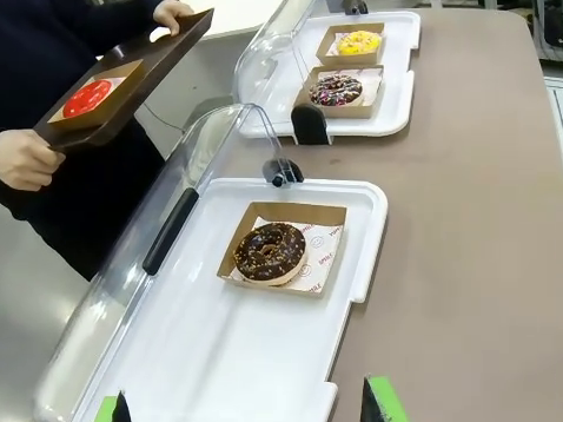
### How wide does the hand have to open to take the chocolate donut seen at (271, 256)?
I'd put it at 9.5cm.

### What's the depth of the shallow brown cardboard tray seen at (160, 55) in this frame?
It's 59.3cm away.

### From this vantage point, how far off is the chocolate donut seen at (271, 256)?
51.6cm or so.

